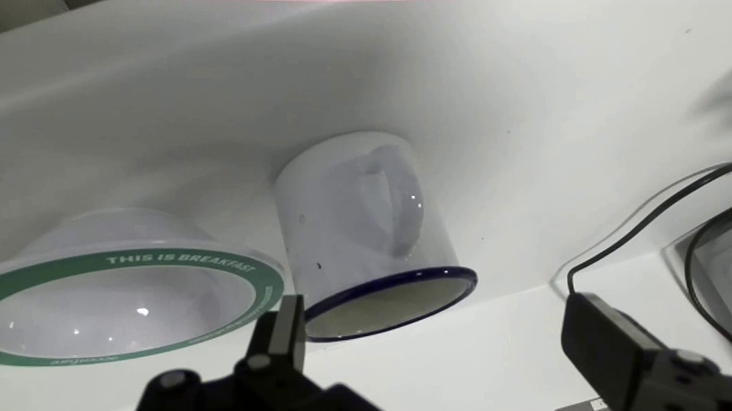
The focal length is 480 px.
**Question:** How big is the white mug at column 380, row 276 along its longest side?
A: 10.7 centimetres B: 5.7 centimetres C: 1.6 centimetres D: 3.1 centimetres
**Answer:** A

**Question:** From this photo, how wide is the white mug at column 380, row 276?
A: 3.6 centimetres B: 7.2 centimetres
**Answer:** B

